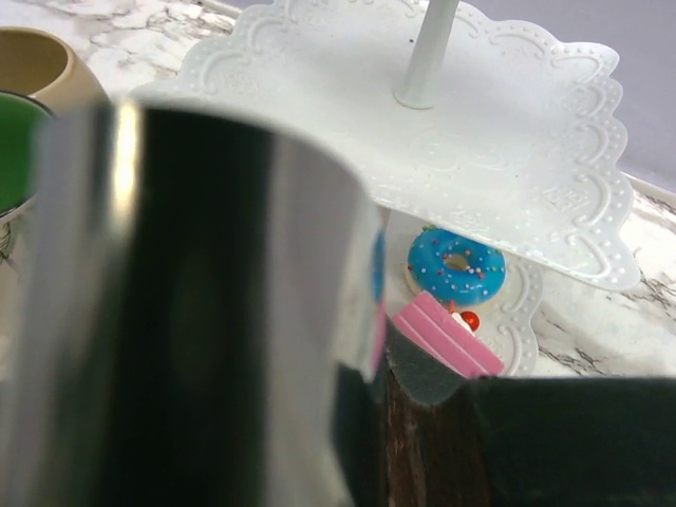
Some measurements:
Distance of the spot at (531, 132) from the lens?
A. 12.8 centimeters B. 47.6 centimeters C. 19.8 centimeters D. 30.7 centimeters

C

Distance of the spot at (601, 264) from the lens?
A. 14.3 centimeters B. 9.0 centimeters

A

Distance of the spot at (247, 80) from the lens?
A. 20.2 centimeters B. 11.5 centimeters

A

